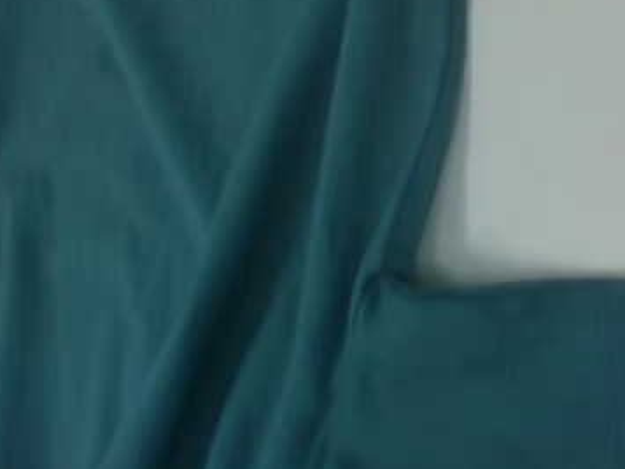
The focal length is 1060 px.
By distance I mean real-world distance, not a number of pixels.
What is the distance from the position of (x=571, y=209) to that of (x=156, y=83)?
17.1 centimetres

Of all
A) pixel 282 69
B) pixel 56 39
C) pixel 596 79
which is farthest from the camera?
pixel 56 39

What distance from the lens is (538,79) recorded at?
244mm

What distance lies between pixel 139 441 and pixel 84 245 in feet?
0.317

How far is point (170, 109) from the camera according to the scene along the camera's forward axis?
0.350 m

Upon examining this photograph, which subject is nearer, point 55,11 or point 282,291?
point 282,291

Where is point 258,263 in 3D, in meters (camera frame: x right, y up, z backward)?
(-0.015, -0.008, -0.296)

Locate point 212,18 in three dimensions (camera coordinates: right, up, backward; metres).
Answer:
(-0.032, 0.069, -0.340)

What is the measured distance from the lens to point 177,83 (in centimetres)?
34.9

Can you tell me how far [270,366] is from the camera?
29.2cm

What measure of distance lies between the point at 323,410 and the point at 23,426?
0.170 m

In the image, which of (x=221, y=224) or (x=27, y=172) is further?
(x=27, y=172)

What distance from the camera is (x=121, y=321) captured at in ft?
1.182

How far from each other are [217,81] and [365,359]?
113mm

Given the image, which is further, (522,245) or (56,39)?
(56,39)

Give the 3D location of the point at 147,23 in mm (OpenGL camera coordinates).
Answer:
(-57, 73, -367)

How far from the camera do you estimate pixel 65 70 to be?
16.16 inches

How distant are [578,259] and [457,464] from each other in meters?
0.054

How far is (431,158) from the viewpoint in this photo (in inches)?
10.23

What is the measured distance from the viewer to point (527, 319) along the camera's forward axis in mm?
233

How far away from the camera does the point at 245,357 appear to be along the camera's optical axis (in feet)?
0.979

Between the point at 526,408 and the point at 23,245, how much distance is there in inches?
9.79

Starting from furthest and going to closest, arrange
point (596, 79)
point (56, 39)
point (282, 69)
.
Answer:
point (56, 39) → point (282, 69) → point (596, 79)
